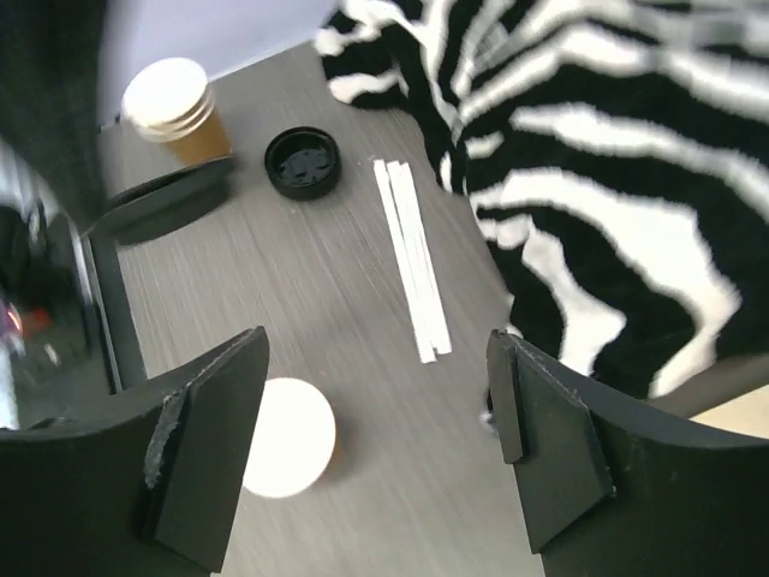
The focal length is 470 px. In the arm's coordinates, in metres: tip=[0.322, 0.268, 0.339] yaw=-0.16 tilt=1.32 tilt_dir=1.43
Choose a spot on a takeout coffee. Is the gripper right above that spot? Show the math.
Takeout coffee: pixel (286, 435)
Going straight down, the gripper lands at: (418, 456)
Error right in the picture ≈ -0.100 m
Error up in the picture ≈ 0.007 m
Picture right, in the arm's axes = (cos(yaw), sin(yaw)) = (cos(-0.16), sin(-0.16)) = (0.987, -0.159)
Picture up, in the arm's axes = (-sin(yaw), cos(yaw)) = (0.159, 0.987)
Move = error right · picture right + error up · picture up = -0.100 · (0.987, -0.159) + 0.007 · (0.159, 0.987) = (-0.098, 0.023) m
Goal = tip + move = (0.322, 0.268) + (-0.098, 0.023) = (0.224, 0.291) m
Distance to move = √((-0.098)² + 0.023²) = 0.101 m
Lined up (within 0.02 m)? 0.101 ≥ 0.02, so no
